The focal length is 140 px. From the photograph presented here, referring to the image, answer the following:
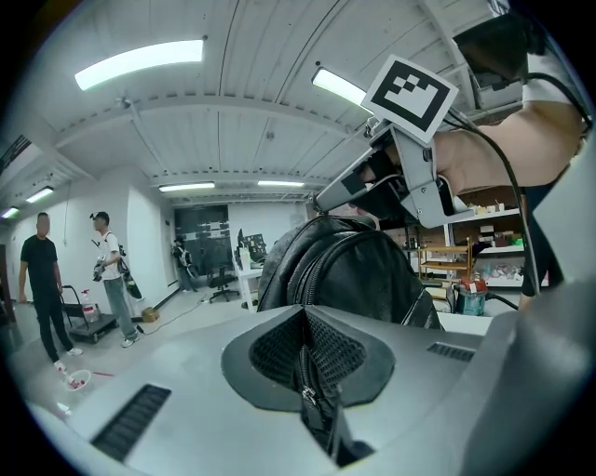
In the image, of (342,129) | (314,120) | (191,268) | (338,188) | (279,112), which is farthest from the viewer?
(191,268)

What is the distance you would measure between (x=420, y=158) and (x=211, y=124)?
255.8 cm

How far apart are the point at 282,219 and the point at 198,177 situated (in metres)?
2.74

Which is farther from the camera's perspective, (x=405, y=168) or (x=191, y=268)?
(x=191, y=268)

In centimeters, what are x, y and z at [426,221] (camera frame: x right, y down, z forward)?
(13.2, -1.7, 11.9)

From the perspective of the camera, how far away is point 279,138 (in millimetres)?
2172

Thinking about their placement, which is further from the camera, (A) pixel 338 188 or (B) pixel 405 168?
(A) pixel 338 188

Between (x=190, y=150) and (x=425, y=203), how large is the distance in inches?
123.38

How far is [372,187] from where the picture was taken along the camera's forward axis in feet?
0.43

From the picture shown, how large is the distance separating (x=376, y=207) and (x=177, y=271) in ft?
16.46

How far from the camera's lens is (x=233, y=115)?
1.49m

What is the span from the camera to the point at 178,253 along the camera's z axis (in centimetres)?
330.3

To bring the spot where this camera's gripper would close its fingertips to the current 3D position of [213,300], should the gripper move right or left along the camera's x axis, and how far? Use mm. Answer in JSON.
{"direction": "left", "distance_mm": 1848}

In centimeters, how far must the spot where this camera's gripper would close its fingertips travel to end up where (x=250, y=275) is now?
148.8

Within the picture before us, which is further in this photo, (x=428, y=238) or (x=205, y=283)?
(x=205, y=283)

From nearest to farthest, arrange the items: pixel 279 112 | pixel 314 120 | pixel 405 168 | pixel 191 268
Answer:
pixel 405 168, pixel 279 112, pixel 314 120, pixel 191 268

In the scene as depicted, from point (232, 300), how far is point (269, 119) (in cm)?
328.2

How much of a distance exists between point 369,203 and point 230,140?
2762mm

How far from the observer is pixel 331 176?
13.372ft

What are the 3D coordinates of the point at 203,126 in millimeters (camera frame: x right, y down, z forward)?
(-1442, -1649, 1503)

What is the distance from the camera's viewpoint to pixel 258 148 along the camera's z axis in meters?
2.35

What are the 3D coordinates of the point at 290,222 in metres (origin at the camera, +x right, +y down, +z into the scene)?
(-0.375, -0.523, 4.736)

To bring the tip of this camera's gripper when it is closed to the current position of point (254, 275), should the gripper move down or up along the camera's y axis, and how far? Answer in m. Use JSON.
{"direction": "down", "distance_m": 0.360}

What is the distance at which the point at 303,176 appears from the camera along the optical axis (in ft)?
12.76

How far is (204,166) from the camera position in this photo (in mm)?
2484

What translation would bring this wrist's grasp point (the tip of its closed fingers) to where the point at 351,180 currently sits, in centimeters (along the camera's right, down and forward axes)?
(4.4, -11.2, 2.4)

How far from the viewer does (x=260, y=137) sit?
2067 mm
